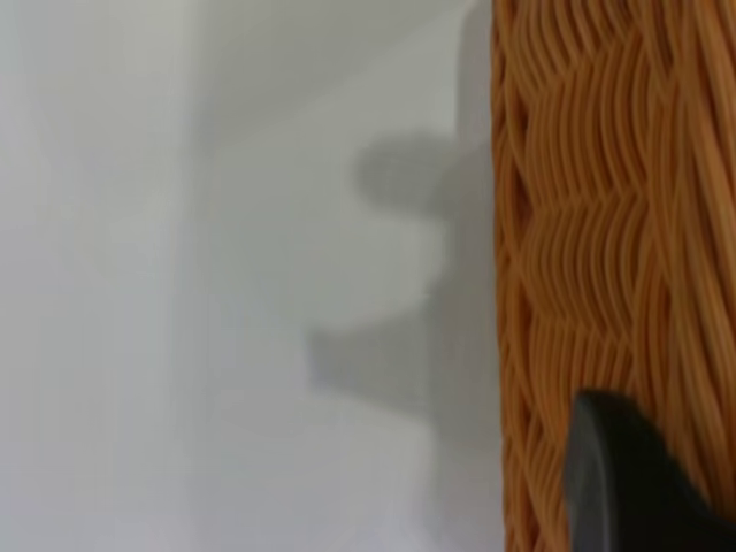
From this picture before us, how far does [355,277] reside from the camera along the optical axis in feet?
1.01

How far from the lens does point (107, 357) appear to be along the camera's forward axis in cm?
33.0

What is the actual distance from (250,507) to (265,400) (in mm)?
52

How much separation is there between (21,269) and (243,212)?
0.11 meters

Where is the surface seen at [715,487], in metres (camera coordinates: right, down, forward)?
(0.046, 0.027, 0.096)

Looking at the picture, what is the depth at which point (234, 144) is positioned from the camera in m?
0.31

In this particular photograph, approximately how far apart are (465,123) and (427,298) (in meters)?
0.07

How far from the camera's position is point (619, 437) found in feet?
0.35

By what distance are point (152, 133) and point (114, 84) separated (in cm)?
2.7

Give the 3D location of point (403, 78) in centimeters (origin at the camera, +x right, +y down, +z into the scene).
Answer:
(1.1, -8.6, 29.3)

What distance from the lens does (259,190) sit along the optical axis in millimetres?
309

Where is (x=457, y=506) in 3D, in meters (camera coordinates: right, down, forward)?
(0.036, 0.099, 0.316)

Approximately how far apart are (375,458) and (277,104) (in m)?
0.16

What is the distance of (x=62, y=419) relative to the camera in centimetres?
33.8

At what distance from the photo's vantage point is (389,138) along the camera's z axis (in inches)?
11.72

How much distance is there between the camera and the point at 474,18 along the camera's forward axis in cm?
28.6

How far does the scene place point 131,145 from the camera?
12.46 inches

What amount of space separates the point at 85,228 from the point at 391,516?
192 mm
